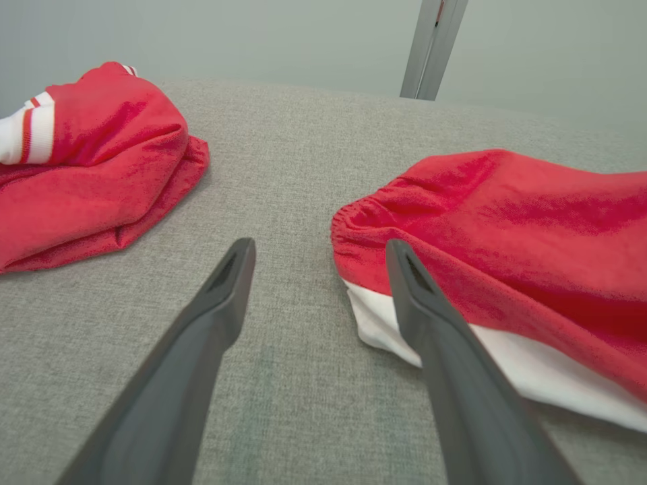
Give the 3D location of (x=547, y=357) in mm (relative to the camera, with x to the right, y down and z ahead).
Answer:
(83, 42, 124)

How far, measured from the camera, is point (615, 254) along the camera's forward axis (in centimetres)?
12.4

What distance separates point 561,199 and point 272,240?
13.4 cm

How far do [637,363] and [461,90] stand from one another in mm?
648

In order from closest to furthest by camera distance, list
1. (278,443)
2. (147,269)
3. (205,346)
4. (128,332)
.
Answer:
(205,346), (278,443), (128,332), (147,269)

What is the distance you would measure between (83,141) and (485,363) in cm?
20.7

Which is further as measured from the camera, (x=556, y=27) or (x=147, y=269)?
(x=556, y=27)

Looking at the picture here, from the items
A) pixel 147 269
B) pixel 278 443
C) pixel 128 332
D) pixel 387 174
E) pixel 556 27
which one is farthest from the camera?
pixel 556 27

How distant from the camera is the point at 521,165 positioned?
0.14m

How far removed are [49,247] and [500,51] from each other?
2.347 ft

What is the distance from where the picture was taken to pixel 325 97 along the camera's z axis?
0.33 meters

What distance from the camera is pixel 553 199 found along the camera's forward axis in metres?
0.13

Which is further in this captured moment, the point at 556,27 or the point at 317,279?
the point at 556,27

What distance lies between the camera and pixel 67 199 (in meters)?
0.16

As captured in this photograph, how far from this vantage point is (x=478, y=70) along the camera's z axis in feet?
2.01

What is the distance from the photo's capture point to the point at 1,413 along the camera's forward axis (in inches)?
4.68

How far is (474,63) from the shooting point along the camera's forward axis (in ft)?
1.98

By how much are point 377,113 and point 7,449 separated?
0.33 meters

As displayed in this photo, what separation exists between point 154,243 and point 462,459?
0.555 ft

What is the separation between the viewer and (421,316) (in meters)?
0.08

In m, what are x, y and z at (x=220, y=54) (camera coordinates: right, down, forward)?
(-0.201, -0.368, 0.622)

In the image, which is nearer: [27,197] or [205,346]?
[205,346]

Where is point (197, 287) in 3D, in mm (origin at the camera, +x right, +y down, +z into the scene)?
(-62, 22, 161)
